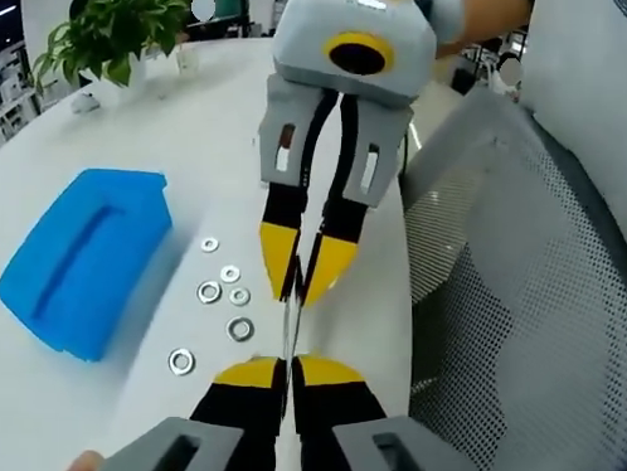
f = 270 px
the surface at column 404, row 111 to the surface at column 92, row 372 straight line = 0.28 m
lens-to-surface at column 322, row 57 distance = 0.10 m
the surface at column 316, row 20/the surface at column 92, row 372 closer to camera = The surface at column 316, row 20
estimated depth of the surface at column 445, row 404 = 0.16 m
